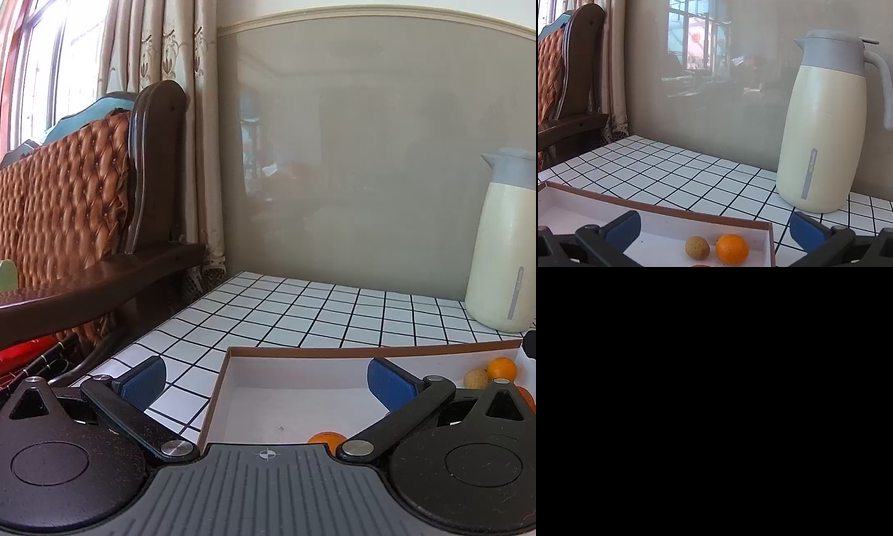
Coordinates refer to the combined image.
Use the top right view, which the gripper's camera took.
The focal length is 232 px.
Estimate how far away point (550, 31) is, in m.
0.61
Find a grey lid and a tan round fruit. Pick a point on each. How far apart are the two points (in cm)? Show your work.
Grey lid: pixel (833, 53), depth ≈ 26.1 cm
Tan round fruit: pixel (697, 247), depth ≈ 23.9 cm
Gap in the image plane ≈ 29.8 cm
Depth gap = 26.1 - 23.9 = 2.2 cm
Distance = √(gap in the image plane² + depth gap²) = √(29.8² + 2.2²) = 29.9 cm
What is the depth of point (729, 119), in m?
0.52
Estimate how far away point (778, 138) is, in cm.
47.5
